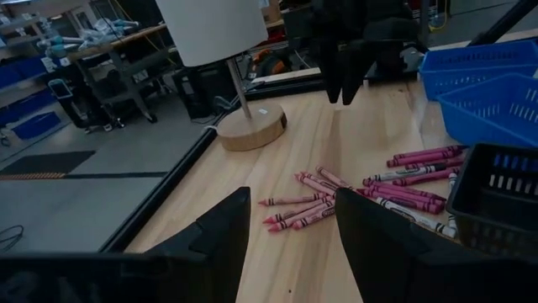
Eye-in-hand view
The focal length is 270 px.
If the camera pans right, will the thin crayon located at (435,176) drift toward the middle of the frame? yes
To separate the thin crayon located at (435,176) from the gripper, is it good advice to move the thin crayon located at (435,176) toward the camera image's right? yes
For the longest reach from an image edge to the black basket located at (492,204), should the arm enter from the left or right edge? left
